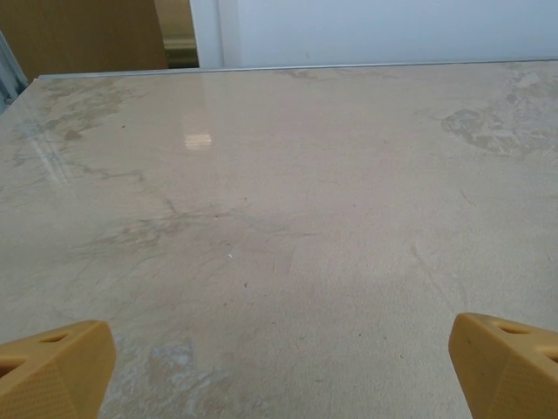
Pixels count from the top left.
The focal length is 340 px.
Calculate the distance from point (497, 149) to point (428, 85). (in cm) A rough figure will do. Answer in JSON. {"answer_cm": 13}
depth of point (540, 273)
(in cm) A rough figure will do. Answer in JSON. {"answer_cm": 21}
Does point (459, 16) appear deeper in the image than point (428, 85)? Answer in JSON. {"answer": true}
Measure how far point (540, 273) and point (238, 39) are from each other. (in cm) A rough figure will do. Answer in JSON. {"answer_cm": 45}
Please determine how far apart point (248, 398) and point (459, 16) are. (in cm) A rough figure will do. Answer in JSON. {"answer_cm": 56}
